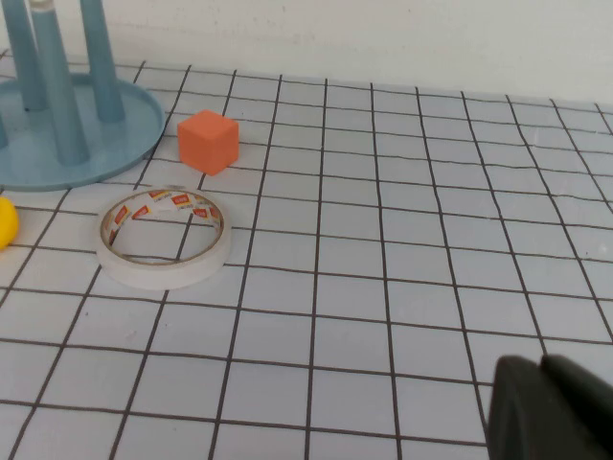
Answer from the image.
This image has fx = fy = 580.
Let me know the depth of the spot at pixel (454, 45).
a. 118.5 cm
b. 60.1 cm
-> b.
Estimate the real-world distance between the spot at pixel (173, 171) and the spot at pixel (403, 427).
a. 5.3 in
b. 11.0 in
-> b.
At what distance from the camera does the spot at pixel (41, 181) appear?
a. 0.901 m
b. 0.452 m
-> b.
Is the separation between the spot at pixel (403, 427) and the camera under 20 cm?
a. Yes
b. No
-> b.
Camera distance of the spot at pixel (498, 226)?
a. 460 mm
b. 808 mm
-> a.
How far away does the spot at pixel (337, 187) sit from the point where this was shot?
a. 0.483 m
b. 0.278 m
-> a.
